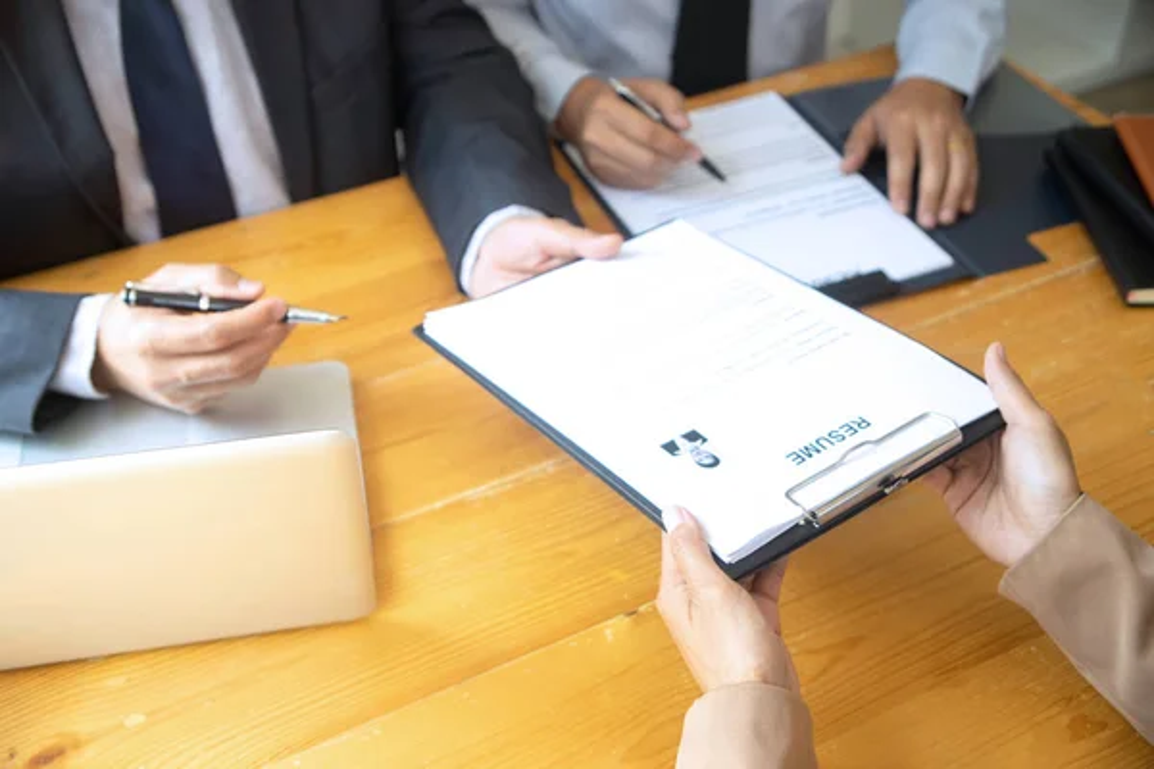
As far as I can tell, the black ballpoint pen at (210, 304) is 113.2 cm from the camera.
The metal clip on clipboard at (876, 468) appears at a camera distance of 100.0 cm.
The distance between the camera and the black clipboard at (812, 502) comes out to 98.3 cm.
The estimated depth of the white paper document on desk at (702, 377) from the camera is 107.7 cm.
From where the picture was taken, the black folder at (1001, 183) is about 140.6 cm away.
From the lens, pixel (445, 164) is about 137.4 cm away.
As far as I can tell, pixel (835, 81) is 156.7 cm from the camera.
